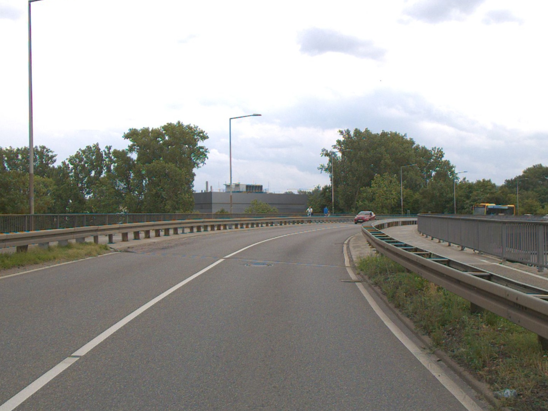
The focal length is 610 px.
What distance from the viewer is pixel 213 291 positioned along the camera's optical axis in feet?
36.9

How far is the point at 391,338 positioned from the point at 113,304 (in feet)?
14.4

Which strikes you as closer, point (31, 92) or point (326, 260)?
point (326, 260)

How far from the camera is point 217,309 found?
9379 millimetres

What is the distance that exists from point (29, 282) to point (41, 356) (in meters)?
5.86

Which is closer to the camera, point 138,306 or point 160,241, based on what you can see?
point 138,306

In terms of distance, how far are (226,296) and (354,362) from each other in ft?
15.2

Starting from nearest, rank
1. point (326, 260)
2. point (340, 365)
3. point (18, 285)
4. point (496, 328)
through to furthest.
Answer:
1. point (340, 365)
2. point (496, 328)
3. point (18, 285)
4. point (326, 260)

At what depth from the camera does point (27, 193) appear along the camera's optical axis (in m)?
22.6

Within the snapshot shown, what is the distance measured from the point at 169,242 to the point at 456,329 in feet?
59.6

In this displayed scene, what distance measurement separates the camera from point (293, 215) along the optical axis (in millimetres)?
55710

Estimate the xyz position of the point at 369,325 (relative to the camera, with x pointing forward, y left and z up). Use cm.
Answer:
(835, -130, -156)

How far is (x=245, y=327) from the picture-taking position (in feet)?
26.4

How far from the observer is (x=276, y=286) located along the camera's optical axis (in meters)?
12.1

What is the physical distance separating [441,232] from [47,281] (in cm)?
1628

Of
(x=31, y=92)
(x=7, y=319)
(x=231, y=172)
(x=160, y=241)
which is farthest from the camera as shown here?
(x=231, y=172)

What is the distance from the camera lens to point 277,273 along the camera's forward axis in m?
14.4

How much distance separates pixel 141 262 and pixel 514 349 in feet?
38.9

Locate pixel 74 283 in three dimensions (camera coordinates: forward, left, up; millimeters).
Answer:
(11800, 3853, -1429)

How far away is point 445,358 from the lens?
6.38m

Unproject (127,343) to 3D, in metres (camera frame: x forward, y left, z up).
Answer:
(6.91, 1.65, -1.49)

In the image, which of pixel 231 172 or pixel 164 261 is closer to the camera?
pixel 164 261

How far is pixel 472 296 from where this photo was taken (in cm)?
721
